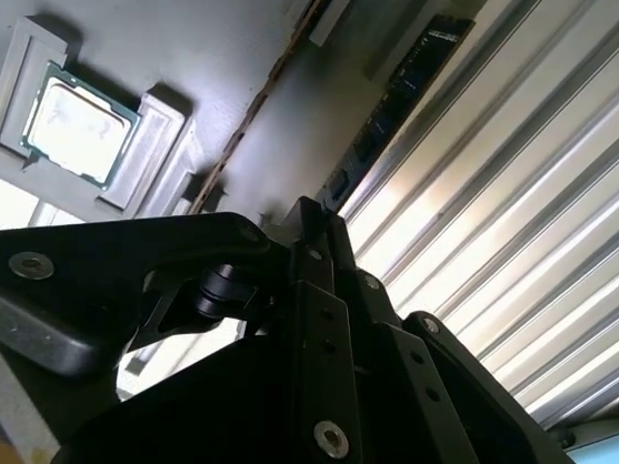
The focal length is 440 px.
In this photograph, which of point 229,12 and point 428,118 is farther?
point 428,118

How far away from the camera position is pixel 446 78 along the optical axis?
18.3 centimetres

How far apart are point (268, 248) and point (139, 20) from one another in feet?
0.360

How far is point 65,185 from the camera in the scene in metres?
0.189

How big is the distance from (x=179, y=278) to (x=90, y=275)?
0.068 ft

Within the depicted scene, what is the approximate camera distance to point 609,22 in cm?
17.5

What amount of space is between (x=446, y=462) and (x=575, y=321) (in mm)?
220

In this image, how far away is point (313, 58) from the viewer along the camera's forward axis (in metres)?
0.171

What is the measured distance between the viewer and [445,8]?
14.7 centimetres

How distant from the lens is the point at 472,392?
0.310 ft

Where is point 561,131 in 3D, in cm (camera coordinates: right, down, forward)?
(11.0, -4.4, 19.4)

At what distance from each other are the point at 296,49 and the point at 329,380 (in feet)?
0.444

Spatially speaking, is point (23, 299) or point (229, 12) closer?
point (23, 299)

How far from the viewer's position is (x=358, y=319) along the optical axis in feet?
0.339

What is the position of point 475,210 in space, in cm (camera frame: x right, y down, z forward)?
(7.9, -1.0, 21.0)

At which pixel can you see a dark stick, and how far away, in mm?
[407, 93], 146 mm

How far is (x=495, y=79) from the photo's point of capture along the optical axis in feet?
0.601

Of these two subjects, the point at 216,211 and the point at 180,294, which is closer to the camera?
the point at 180,294
